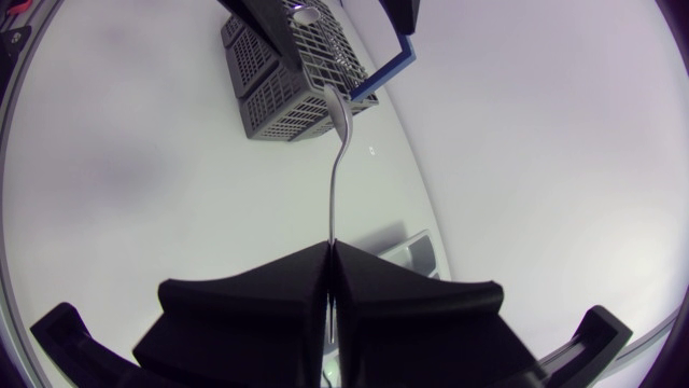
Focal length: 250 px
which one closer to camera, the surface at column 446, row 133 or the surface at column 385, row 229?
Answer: Should be the surface at column 385, row 229.
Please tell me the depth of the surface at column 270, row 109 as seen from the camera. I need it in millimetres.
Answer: Approximately 258 mm.
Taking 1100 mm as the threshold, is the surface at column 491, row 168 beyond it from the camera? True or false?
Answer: False.
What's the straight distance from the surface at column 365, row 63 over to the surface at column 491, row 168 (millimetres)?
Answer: Close to 508 mm.
